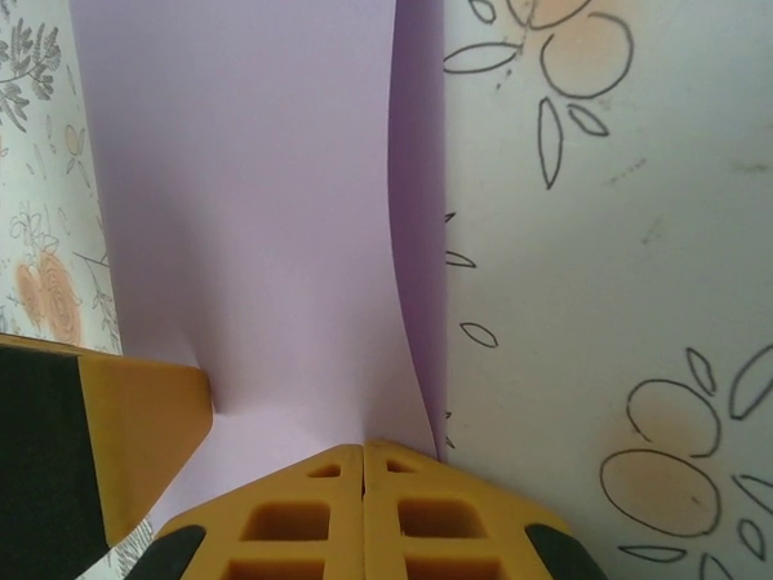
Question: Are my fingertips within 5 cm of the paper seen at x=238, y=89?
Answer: No.

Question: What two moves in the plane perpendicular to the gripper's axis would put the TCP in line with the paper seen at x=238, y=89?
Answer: 2.4 cm to the left / 6.2 cm up.

